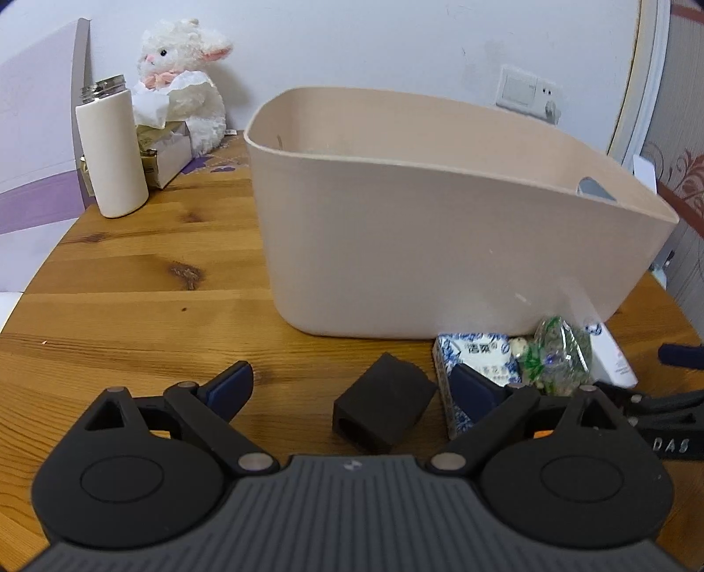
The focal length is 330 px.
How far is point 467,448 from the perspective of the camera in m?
0.064

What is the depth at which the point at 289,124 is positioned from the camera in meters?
0.248

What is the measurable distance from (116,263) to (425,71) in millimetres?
565

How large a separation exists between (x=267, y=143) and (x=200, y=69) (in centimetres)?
34.5

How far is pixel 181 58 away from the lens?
33.6cm

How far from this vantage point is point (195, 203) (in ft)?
1.052

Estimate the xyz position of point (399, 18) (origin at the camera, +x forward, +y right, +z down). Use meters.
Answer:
(0.421, 0.082, -0.458)

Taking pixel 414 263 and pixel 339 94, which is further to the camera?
pixel 339 94

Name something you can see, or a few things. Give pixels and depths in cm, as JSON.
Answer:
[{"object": "black foam block", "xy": [382, 416], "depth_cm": 13.4}]

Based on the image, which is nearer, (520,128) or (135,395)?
(135,395)

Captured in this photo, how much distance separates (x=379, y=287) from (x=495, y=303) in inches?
2.69

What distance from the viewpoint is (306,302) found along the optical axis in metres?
0.174

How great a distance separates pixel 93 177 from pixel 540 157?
485 millimetres

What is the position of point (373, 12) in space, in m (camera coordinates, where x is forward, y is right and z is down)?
(0.409, 0.035, -0.460)

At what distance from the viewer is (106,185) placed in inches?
10.51

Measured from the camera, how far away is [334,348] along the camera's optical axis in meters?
0.198

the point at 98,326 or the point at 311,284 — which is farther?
the point at 98,326

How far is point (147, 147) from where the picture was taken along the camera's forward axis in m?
0.311
